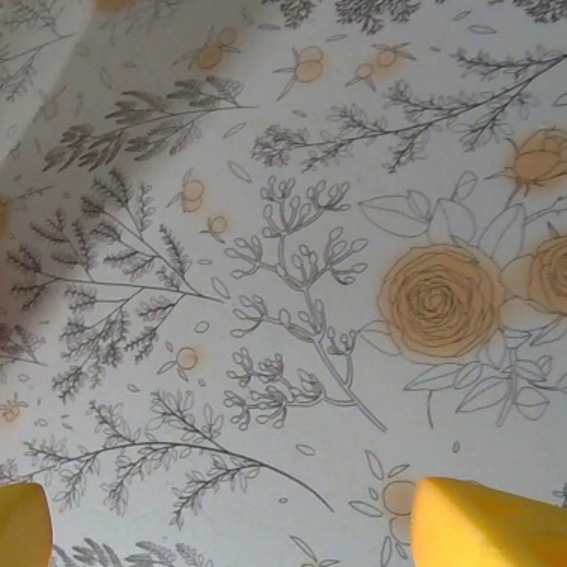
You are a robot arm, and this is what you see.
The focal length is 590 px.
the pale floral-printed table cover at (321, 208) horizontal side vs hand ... right
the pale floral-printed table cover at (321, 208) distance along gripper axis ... 6in
